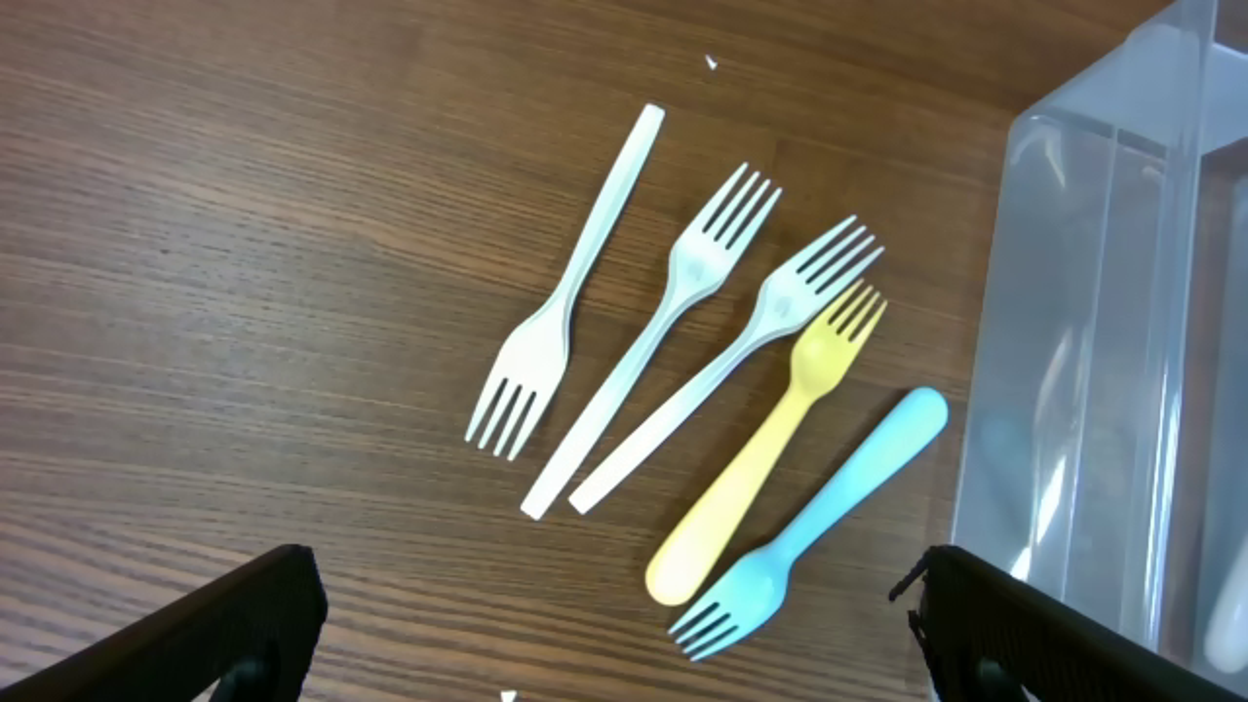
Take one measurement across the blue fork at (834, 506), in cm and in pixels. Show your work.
Real span: about 15.5 cm
Edges: (687, 654), (942, 399)
Span in the image = sqrt((942 - 687)^2 + (654 - 399)^2) = 361 px
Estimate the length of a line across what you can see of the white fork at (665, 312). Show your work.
Real span: about 17.9 cm
Edges: (530, 516), (758, 173)
Span in the image = sqrt((758 - 530)^2 + (516 - 173)^2) = 412 px
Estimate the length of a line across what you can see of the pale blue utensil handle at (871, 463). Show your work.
Real span: about 10.1 cm
Edges: (779, 556), (939, 396)
Span in the image = sqrt((939 - 779)^2 + (556 - 396)^2) = 226 px
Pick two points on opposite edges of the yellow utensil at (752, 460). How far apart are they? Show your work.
Real span: about 16.5 cm
Edges: (658, 601), (868, 287)
Span in the image = sqrt((868 - 658)^2 + (601 - 287)^2) = 378 px
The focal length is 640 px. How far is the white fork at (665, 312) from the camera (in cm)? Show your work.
Distance from the camera = focal length * real span / span in the image = 640 * 17.9 / 412 = 27.8 cm
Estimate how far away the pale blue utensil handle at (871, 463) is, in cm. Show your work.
Distance from the camera = focal length * real span / span in the image = 640 * 10.1 / 226 = 28.6 cm
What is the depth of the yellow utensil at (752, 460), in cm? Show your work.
Distance from the camera = focal length * real span / span in the image = 640 * 16.5 / 378 = 27.9 cm
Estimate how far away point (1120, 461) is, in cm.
21.1
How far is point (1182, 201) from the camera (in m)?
0.212
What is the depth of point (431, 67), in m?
0.268
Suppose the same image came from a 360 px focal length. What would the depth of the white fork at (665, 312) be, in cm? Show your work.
Distance from the camera = focal length * real span / span in the image = 360 * 17.9 / 412 = 15.6 cm
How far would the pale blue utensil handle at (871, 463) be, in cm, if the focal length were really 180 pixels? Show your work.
Distance from the camera = focal length * real span / span in the image = 180 * 10.1 / 226 = 8.0 cm
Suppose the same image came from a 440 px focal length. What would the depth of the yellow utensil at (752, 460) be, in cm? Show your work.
Distance from the camera = focal length * real span / span in the image = 440 * 16.5 / 378 = 19.2 cm
